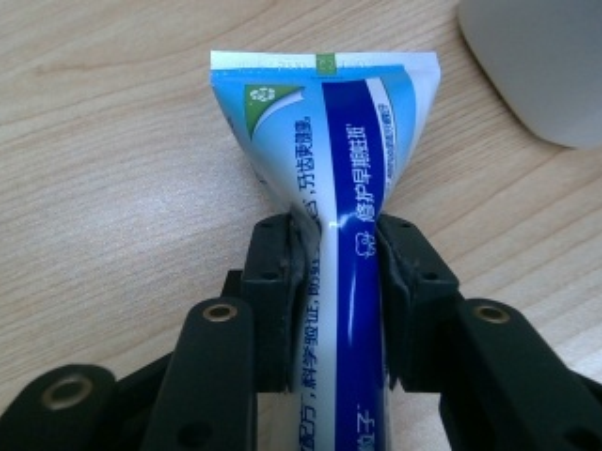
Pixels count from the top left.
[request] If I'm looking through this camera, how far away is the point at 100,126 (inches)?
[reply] roughly 5.2 inches
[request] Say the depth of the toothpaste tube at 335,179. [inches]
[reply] roughly 3.2 inches
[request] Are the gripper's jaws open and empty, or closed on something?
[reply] The jaws are closed on a tube, squeezing it in the middle.
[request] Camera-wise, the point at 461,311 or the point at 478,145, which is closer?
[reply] the point at 461,311
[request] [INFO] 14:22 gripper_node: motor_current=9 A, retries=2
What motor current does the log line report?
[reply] 9 A
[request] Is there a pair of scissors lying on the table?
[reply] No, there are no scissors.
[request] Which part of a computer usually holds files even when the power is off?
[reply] The storage drive, such as an SSD or hard disk
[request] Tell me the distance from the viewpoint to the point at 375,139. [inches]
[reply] roughly 3.3 inches
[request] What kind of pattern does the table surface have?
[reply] Light wood grain
